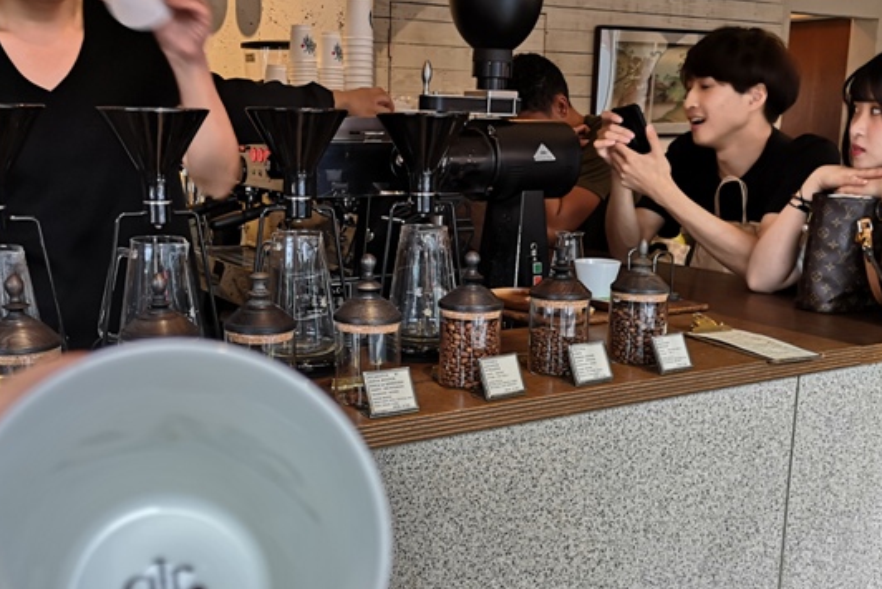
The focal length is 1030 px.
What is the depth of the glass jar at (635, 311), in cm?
139.8
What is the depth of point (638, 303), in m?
1.36
